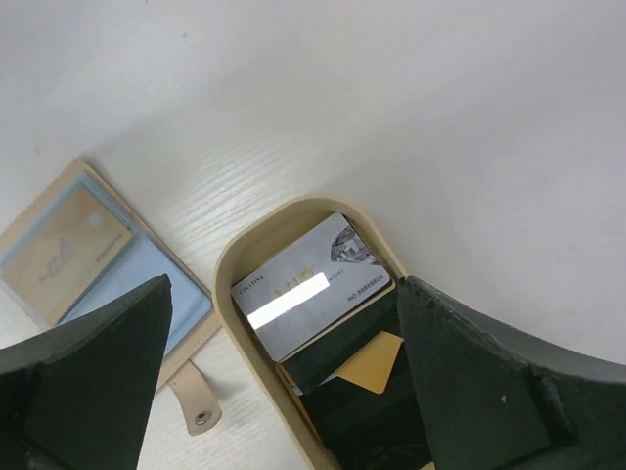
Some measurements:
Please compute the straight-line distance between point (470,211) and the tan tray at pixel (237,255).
Roughly 0.151 m in a straight line.
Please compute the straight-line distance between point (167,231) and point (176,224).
Roughly 0.008 m in a straight line.
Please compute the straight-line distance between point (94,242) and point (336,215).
Roughly 0.166 m in a straight line.
